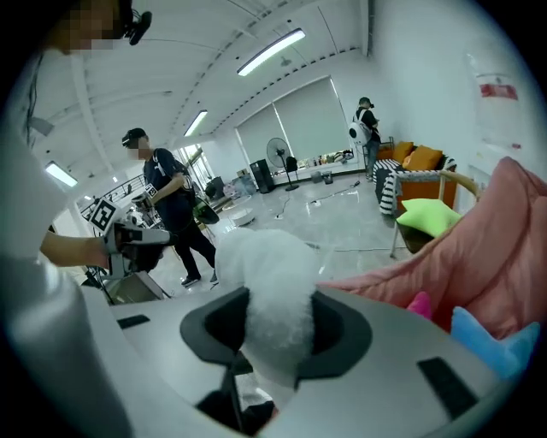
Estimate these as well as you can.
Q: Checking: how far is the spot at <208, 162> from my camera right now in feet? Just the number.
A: 18.2
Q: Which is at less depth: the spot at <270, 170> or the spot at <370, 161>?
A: spot at <370, 161>
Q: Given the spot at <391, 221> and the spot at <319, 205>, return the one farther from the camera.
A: spot at <319, 205>
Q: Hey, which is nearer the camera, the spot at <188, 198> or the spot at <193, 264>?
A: spot at <188, 198>
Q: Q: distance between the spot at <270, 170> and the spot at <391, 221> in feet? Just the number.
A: 12.8
